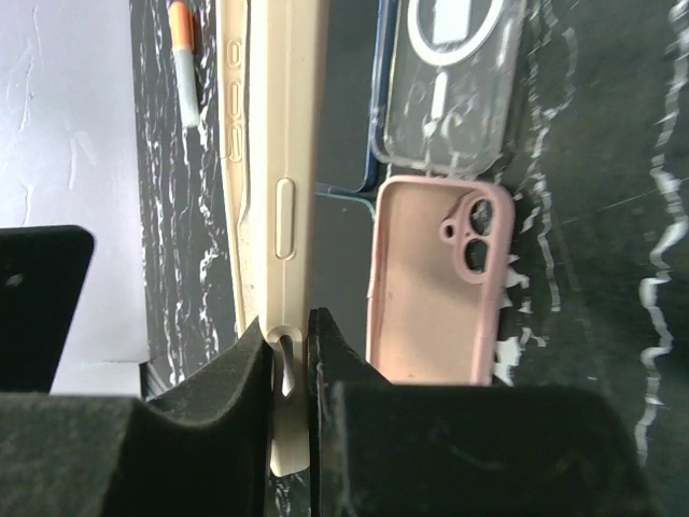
If you measured straight from pixel column 365, row 381 to pixel column 609, row 290 with a ruler, what would you get?
[A] 12.9cm
[B] 25.3cm
Answer: A
If you measured straight from pixel column 599, row 313 to pixel column 127, row 75 with a ruler, what would you get?
[A] 21.6cm
[B] 32.1cm
[C] 47.5cm
[D] 70.4cm
Answer: D
If you measured straight from pixel column 308, row 448 to pixel column 201, row 171 with a ruler, what would you get?
[A] 46.1cm
[B] 74.1cm
Answer: A
